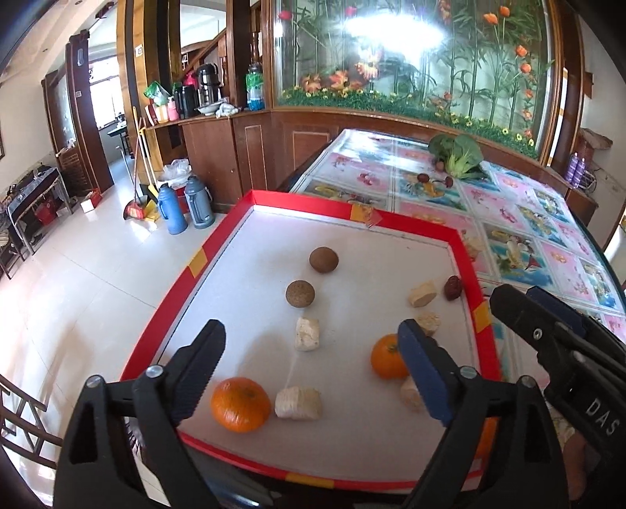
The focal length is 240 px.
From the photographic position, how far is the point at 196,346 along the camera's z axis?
0.264 ft

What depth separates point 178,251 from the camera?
1.39 m

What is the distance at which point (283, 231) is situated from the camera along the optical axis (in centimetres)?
26.7

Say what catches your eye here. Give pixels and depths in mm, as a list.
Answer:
- orange [240, 404]: 109 mm
- dark date [452, 287]: 204 mm
- red-rimmed tray [219, 239]: 230 mm

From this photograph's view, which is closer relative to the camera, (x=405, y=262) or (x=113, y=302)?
(x=405, y=262)

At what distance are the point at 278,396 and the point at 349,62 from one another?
1470 millimetres

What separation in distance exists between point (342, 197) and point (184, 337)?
278 mm

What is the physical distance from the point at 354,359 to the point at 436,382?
0.10 m

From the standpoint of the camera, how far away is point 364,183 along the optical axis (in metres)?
0.39

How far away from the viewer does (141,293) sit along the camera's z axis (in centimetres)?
112.5

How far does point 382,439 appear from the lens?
11.8 centimetres

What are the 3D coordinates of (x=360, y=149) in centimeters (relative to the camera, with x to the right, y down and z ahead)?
(11.8, -25.4, 51.5)

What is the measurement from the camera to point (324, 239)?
0.857 feet

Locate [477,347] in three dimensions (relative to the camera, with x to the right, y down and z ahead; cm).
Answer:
(14.4, 7.7, 16.2)

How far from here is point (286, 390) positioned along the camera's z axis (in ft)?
0.41

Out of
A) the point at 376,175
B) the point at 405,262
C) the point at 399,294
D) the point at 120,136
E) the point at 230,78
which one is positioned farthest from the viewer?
the point at 120,136

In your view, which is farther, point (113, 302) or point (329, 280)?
point (113, 302)

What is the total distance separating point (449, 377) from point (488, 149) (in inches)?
59.10
